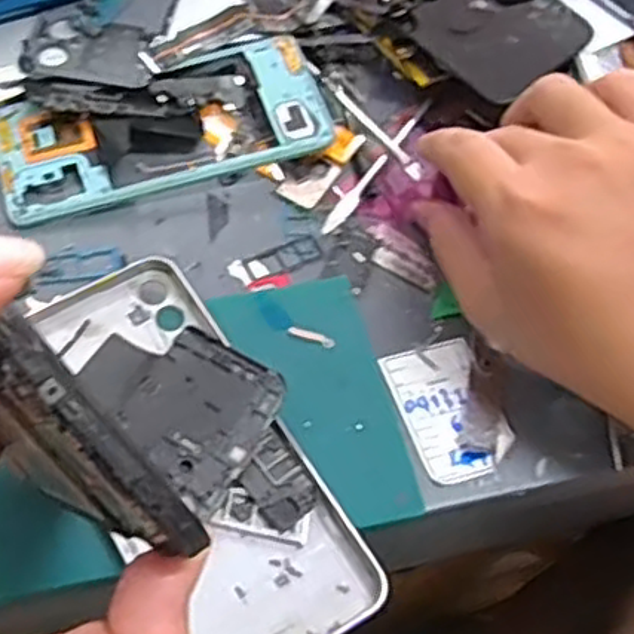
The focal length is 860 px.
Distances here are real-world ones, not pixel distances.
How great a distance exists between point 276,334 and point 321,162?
11.0 cm

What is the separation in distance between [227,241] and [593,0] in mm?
229

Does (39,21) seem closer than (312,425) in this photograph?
No

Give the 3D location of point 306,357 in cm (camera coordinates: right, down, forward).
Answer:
(-0.6, 1.6, 35.6)

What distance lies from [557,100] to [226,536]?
21.5 centimetres

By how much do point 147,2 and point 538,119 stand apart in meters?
0.22

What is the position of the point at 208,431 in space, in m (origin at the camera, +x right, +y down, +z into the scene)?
(-0.042, 0.044, 0.328)

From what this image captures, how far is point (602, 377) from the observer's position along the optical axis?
33.8cm

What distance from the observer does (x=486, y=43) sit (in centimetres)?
43.5

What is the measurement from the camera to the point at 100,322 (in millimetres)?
350

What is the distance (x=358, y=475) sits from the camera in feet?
1.11

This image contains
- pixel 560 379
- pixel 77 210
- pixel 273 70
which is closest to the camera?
pixel 560 379

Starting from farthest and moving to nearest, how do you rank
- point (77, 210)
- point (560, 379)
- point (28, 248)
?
point (77, 210)
point (560, 379)
point (28, 248)

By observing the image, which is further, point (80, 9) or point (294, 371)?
point (80, 9)

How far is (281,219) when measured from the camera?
411mm

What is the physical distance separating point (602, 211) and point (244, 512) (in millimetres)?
165

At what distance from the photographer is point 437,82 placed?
444 millimetres

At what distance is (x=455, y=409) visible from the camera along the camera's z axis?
37.4 cm

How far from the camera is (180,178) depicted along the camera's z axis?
408mm

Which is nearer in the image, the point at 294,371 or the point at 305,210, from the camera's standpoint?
the point at 294,371

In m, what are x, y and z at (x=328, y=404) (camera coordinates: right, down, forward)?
(0.003, 0.034, 0.346)

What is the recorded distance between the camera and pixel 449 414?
1.222ft

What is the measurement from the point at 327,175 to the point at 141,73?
0.11m
